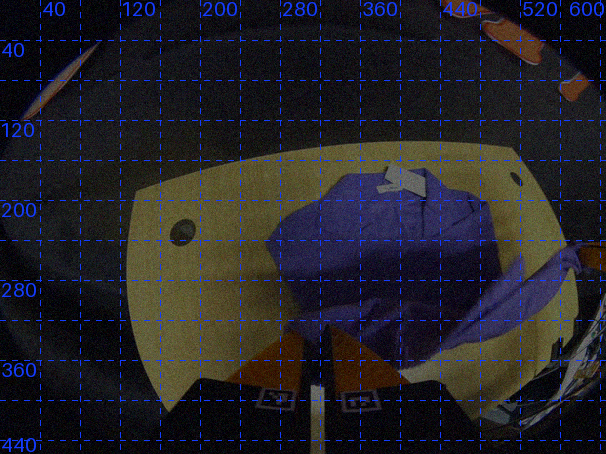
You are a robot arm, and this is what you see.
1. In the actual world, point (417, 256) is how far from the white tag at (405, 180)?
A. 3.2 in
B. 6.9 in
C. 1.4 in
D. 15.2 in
B
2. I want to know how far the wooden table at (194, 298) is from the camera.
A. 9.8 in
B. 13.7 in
B
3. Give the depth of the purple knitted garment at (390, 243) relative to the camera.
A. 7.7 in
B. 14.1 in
B
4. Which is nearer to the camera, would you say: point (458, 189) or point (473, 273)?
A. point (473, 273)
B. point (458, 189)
A
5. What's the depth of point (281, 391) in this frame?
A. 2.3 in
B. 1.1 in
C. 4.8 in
A
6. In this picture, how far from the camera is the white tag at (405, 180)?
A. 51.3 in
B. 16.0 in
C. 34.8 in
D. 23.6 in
B
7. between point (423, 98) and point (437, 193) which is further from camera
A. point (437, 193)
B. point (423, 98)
A
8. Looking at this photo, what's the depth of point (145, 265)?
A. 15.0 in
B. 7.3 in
A
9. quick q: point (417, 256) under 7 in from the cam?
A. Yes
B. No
B
